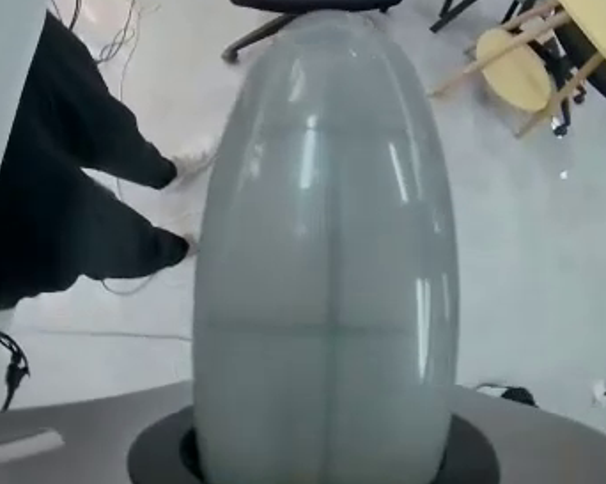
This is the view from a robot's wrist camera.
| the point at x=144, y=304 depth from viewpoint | 96.0 centimetres. |
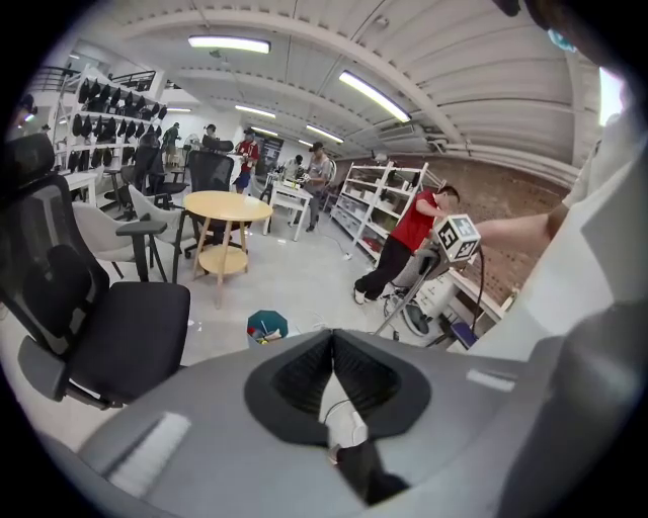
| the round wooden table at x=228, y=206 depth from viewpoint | 81.1 centimetres. |
